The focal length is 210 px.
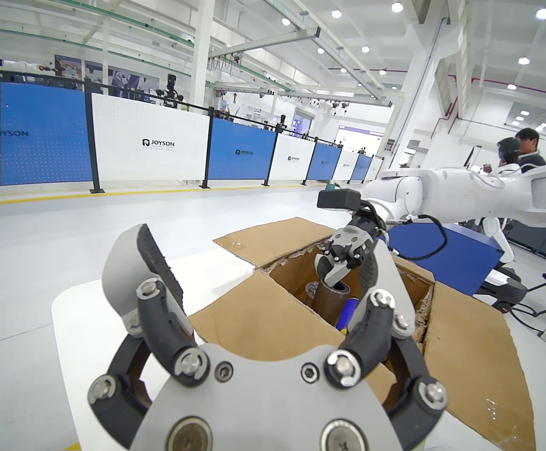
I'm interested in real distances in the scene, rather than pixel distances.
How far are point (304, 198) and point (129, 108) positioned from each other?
318.7 centimetres

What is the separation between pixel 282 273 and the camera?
413 mm

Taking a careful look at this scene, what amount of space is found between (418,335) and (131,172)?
9.944ft

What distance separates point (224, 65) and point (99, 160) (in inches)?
291.13

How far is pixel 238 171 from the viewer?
3648 mm

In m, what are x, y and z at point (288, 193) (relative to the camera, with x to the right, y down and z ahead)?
(0.474, -0.794, 4.304)

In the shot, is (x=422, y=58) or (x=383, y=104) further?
(x=383, y=104)

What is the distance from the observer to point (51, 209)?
1.76 metres

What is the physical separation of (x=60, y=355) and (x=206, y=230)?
6.150ft

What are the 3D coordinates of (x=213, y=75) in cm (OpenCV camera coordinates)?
(-205.4, -610.2, 779.3)

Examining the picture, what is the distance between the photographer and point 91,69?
6.83 metres

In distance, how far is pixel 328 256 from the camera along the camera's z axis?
411mm

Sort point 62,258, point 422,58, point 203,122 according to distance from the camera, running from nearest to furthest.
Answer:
point 62,258, point 203,122, point 422,58

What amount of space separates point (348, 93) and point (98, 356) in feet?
33.00

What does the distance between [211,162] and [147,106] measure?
1.11 meters

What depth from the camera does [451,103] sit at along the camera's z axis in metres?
7.97

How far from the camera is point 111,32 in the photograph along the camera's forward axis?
6041 mm

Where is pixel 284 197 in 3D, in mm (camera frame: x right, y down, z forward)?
(369, -654, 3946)

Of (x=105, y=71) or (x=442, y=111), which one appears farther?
(x=442, y=111)

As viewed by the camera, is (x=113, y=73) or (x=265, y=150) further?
(x=113, y=73)

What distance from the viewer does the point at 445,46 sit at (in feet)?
15.80

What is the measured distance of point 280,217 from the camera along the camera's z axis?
2955mm

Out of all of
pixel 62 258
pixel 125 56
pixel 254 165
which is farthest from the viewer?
pixel 125 56
